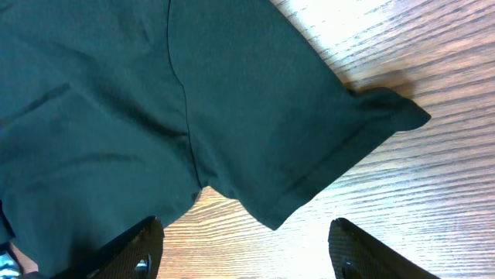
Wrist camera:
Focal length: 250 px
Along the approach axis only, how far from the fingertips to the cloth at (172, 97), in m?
0.135 m
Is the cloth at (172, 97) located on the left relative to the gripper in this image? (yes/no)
yes
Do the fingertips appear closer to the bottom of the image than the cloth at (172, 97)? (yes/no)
yes
